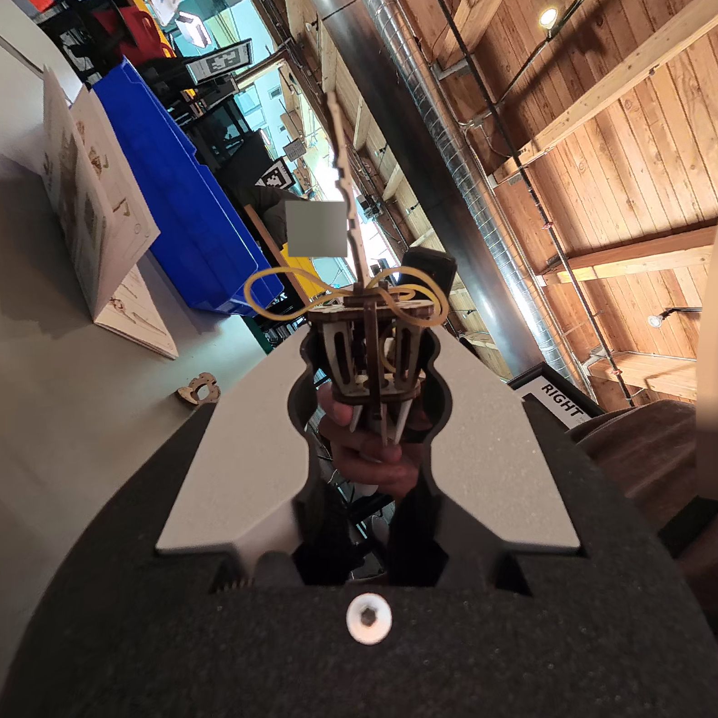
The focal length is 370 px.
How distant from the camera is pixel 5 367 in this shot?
183 mm

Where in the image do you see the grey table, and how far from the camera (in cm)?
(8, 447), 16.2 cm

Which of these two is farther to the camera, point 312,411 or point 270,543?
point 312,411

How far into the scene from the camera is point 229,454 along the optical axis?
0.080 m

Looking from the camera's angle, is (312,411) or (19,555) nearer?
(312,411)

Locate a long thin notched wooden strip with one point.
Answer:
(344, 172)

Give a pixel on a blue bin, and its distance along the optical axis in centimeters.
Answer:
[174,192], 45.5 centimeters

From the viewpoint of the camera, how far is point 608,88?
230.0 centimetres

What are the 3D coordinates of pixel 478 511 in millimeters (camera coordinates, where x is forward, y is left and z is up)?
(66, -22, -28)

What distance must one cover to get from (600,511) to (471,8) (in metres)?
4.153

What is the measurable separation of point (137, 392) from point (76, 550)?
0.760 feet

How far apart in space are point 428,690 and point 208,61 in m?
2.205

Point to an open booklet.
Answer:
(88, 211)

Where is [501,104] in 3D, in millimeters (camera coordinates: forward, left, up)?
(3705, -1455, 2580)

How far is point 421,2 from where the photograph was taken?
373.8 centimetres

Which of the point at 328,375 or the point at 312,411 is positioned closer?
the point at 312,411

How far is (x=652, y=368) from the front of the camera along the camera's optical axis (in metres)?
3.489

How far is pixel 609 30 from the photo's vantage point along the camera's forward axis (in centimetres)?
246.9

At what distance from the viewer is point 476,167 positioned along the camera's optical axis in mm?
3693

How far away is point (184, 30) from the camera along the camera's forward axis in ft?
11.562

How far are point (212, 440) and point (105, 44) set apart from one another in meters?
3.139

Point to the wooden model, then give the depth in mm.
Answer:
(366,356), 134 mm
